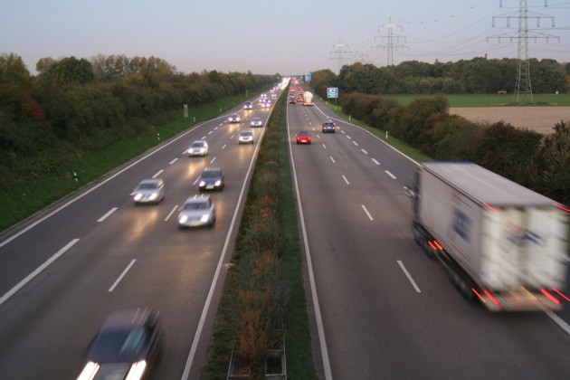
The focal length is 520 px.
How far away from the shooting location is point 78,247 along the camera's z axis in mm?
21016

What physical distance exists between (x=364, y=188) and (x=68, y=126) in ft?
84.6

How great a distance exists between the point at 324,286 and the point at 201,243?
22.0 ft

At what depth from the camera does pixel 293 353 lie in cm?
1205

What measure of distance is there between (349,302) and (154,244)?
371 inches

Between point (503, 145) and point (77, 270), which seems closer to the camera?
point (77, 270)

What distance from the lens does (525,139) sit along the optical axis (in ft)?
97.6

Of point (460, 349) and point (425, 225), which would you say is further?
point (425, 225)

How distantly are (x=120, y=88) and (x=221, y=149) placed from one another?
18.0 m

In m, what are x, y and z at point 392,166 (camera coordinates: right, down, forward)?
(8.18, -1.83, 39.53)

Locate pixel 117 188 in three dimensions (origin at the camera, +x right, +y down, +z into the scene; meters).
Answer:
(-10.63, -0.09, 32.81)

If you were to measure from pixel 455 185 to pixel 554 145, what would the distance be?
11.7 meters

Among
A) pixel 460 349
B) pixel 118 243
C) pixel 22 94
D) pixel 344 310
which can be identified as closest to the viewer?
pixel 460 349

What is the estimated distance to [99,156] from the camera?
138 feet

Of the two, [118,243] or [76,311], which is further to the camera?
[118,243]

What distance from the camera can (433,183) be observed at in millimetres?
17281

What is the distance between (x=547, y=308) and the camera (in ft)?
42.7

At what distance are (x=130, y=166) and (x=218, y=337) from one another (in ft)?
99.0

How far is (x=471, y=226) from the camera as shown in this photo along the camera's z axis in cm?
1344

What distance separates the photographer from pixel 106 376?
10102 millimetres

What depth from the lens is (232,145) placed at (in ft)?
173

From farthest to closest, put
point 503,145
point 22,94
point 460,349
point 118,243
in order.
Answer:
point 22,94, point 503,145, point 118,243, point 460,349

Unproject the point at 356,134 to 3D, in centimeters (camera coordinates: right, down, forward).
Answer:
(855, -670, 6234)
